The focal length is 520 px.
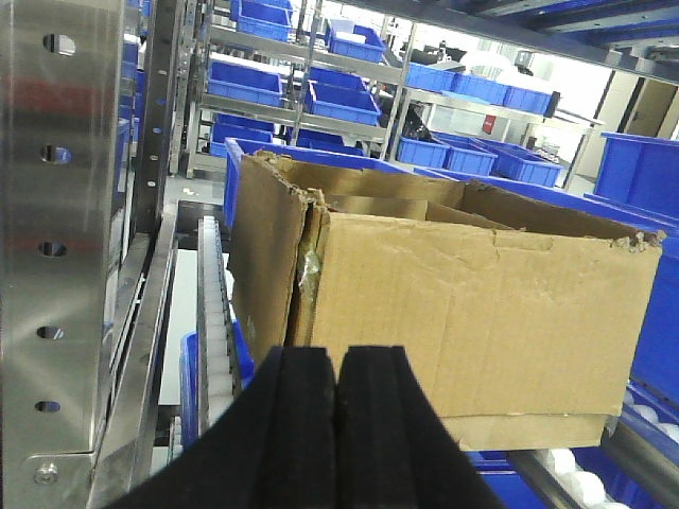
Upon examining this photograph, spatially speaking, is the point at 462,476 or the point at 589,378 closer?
the point at 462,476

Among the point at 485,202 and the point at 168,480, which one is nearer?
the point at 168,480

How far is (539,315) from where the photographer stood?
40.4cm

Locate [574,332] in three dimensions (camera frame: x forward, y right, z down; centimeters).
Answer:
(42.0, 19.7, 8.0)

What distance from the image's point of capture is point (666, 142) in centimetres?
101.4

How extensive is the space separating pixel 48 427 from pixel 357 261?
19.8 cm

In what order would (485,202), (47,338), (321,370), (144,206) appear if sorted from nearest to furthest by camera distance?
(321,370) < (47,338) < (485,202) < (144,206)

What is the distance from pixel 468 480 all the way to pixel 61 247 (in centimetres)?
22.1

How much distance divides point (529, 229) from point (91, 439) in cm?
46.2

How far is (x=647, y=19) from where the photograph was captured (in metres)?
0.837

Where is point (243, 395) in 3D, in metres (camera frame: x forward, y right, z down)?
(0.091, -0.015, 0.028)

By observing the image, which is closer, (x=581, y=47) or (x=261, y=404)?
(x=261, y=404)

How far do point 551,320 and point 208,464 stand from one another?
0.389 meters

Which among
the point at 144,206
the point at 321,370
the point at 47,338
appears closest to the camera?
the point at 321,370

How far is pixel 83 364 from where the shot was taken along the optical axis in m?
0.266

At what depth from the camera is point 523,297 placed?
395 millimetres

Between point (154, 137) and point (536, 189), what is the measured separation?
2.249 ft

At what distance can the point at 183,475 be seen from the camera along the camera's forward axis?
70 mm

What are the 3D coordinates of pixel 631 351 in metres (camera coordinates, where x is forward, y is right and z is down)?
(0.449, 0.259, 0.102)

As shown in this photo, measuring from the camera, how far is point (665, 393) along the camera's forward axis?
0.595 meters

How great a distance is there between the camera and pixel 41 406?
0.887 ft

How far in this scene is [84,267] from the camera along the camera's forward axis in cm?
24.7

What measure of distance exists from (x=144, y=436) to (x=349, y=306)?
16.2 cm
